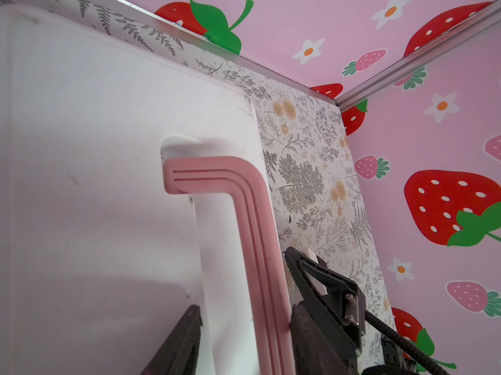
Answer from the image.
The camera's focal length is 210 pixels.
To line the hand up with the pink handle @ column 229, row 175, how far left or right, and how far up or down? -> 0.8 cm left and 5.0 cm up
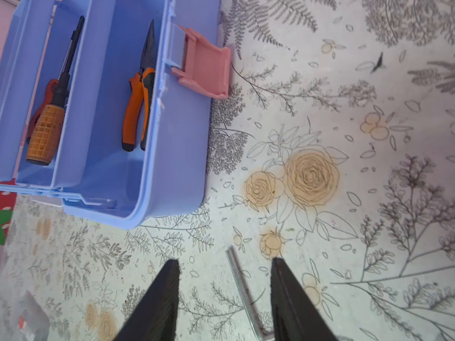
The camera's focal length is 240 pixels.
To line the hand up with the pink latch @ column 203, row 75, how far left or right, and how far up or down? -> 1.7 cm left and 3.6 cm up
